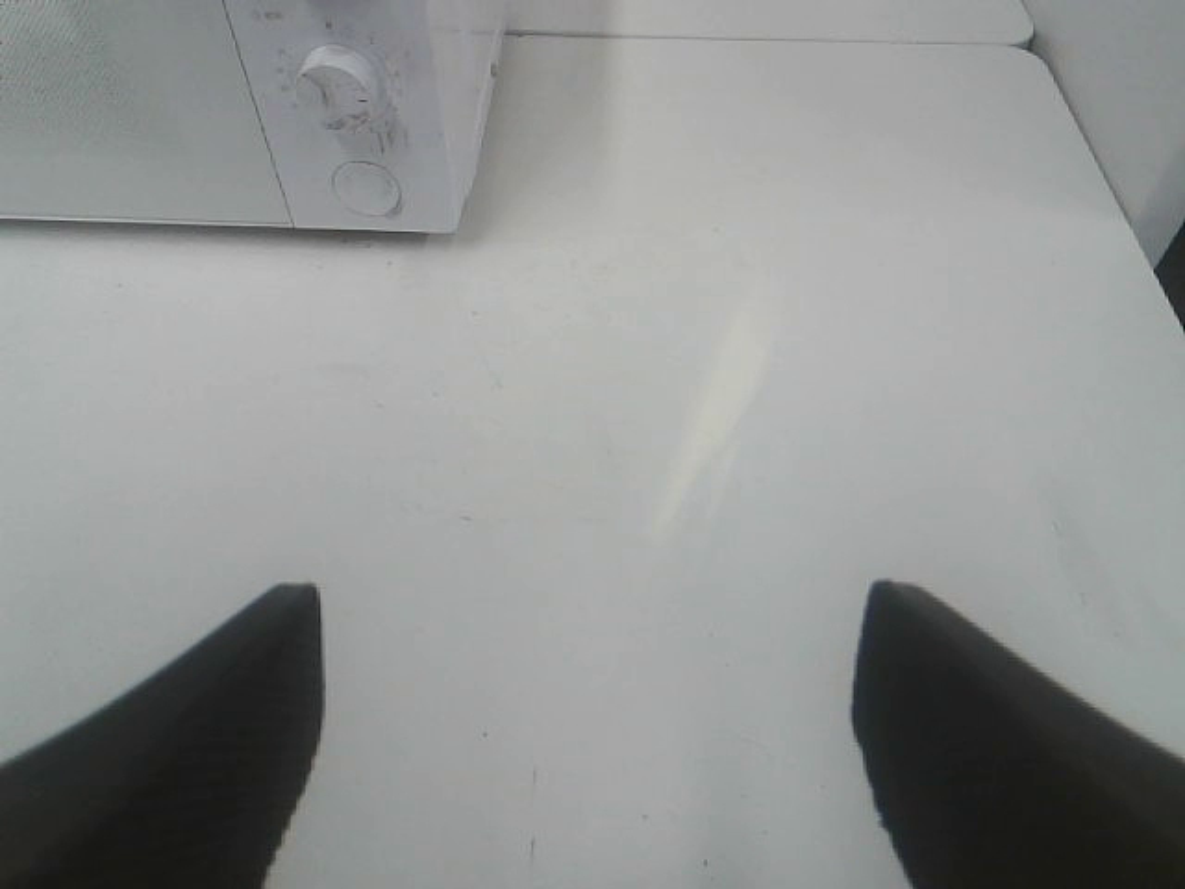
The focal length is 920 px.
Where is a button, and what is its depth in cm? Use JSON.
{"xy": [367, 189], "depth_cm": 49.5}
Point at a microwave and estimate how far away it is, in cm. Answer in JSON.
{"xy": [199, 112], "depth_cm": 46.5}
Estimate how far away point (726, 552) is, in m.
0.403
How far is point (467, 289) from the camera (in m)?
0.511
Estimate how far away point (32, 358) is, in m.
0.476
